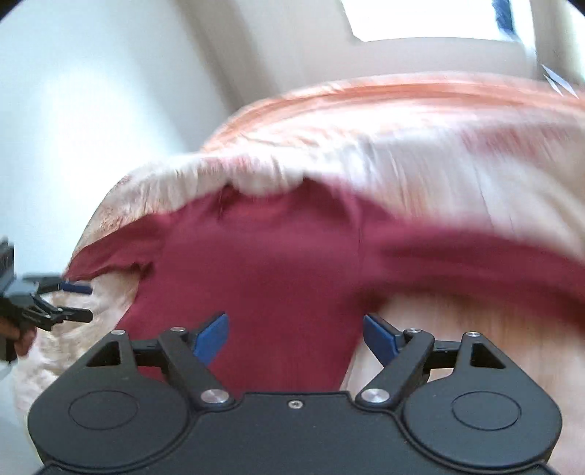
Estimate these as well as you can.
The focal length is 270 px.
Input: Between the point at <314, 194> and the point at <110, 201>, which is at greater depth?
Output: Farther: the point at <110, 201>
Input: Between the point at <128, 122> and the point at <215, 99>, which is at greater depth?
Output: Farther: the point at <215, 99>
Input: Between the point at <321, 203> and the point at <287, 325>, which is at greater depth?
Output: Farther: the point at <321, 203>
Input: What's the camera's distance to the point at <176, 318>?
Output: Around 33.4 cm.
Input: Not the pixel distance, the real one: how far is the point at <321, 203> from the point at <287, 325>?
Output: Roughly 17.4 cm in a straight line.
